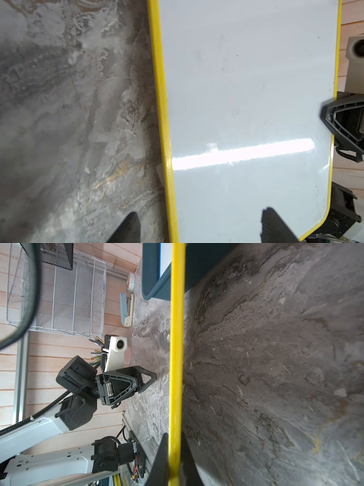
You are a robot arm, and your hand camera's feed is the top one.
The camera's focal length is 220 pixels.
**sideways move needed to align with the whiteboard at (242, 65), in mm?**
Right by 29 mm.

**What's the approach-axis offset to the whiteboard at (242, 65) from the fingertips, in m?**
0.083 m.

